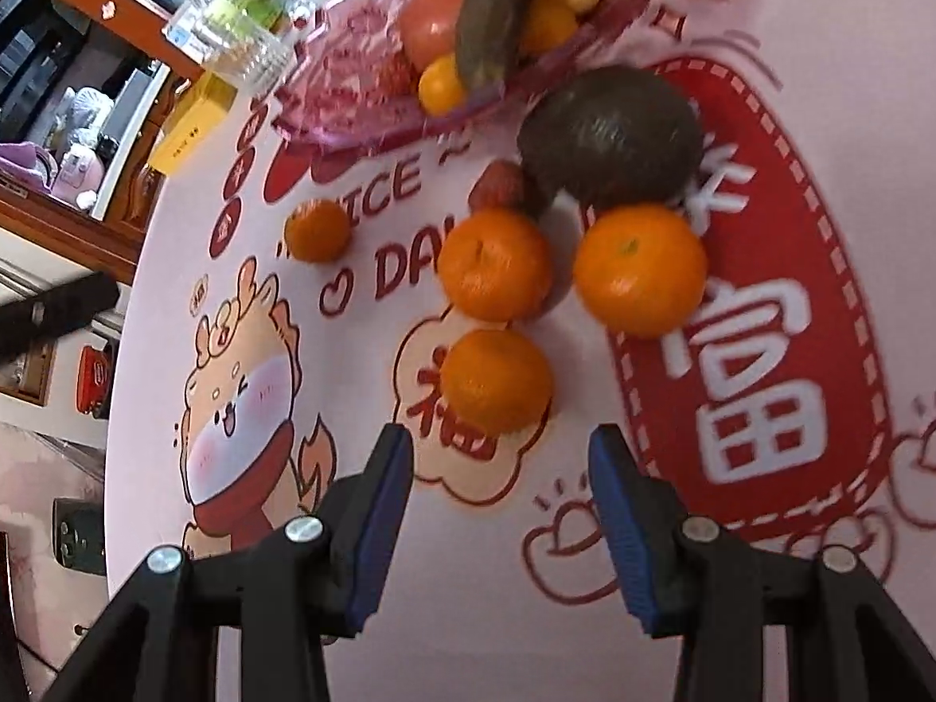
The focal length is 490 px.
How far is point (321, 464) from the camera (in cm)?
23.6
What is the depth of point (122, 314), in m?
1.260
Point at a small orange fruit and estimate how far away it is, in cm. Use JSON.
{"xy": [641, 266], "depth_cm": 14.5}
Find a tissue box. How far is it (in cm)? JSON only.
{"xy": [200, 111], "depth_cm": 52.7}
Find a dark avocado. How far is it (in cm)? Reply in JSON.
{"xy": [615, 136], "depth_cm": 15.1}
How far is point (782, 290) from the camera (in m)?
0.150
